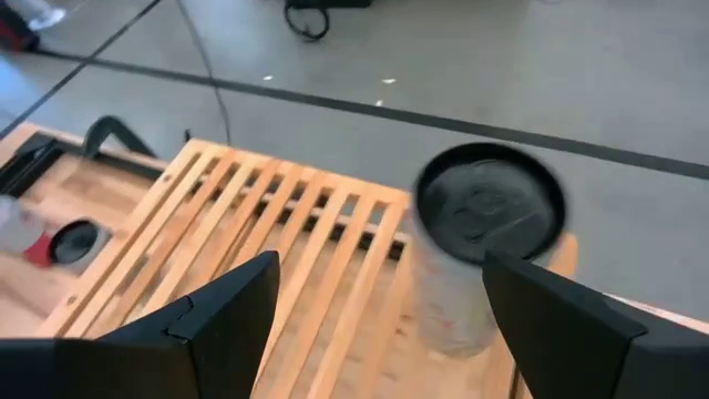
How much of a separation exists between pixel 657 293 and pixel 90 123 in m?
2.946

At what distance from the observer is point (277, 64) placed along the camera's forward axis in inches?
87.24

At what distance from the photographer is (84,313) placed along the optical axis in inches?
12.11

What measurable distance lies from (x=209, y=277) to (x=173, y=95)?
226.6 centimetres

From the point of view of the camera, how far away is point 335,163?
1.722 metres

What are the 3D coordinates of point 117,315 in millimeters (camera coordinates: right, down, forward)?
(-199, 96, 301)

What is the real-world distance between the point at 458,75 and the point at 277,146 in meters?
1.037

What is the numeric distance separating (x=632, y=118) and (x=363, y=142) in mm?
1237

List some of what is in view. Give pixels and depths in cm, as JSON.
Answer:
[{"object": "dark-lidded can", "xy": [484, 205], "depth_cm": 13.2}]

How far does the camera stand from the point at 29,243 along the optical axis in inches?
19.74

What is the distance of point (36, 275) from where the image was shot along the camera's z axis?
546mm

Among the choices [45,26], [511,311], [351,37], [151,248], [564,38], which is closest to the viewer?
[511,311]

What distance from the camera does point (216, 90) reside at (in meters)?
2.175

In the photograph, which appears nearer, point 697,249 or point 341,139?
point 697,249

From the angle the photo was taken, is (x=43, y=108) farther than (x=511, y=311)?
Yes

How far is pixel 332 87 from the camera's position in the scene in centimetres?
202.2

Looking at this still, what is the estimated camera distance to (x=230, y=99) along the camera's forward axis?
210.6 cm

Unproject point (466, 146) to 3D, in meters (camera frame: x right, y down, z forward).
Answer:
(0.046, -0.022, 0.143)
